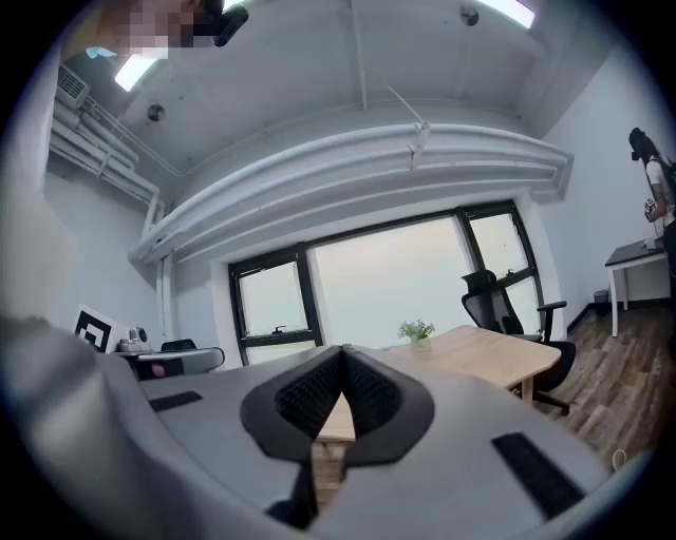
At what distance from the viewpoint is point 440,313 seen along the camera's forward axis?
4.536ft

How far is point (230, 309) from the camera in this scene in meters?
1.516

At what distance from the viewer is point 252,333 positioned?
157.9 cm

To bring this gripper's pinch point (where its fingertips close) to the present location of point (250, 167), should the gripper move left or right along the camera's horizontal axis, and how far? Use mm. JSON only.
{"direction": "left", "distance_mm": 560}

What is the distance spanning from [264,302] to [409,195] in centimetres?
176.0

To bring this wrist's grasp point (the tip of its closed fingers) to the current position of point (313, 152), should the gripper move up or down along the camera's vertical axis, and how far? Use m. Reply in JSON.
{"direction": "up", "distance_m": 0.744}

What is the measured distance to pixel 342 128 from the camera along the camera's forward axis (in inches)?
32.19

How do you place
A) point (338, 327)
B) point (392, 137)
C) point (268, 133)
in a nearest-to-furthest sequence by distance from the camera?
point (392, 137) < point (268, 133) < point (338, 327)

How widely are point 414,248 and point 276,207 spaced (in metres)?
1.364

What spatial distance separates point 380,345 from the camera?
4.612ft

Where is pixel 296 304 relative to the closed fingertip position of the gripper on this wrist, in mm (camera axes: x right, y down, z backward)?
(-447, 304, -1447)

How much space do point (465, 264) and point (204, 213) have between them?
2454 mm

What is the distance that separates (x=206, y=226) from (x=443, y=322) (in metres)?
2.348

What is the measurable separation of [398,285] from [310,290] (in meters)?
0.844

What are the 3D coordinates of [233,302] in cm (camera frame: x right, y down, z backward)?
(-120.0, 37.3, -157.3)

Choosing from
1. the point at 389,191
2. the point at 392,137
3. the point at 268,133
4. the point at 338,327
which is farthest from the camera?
the point at 338,327

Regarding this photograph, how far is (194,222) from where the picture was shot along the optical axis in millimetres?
1067

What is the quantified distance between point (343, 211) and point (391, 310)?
3.272 feet

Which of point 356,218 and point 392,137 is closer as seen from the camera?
point 392,137

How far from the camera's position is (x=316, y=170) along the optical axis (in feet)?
3.273

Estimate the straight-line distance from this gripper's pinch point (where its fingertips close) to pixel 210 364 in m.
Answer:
0.165

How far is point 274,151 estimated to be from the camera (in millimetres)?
854

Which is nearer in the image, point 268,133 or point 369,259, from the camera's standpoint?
point 268,133

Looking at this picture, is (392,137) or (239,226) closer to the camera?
(392,137)

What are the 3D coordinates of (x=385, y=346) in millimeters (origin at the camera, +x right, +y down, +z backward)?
(411, 736, -1398)

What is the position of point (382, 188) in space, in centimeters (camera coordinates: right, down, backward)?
(36.0, -70.2, -128.2)

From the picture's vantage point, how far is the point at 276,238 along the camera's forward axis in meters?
1.343
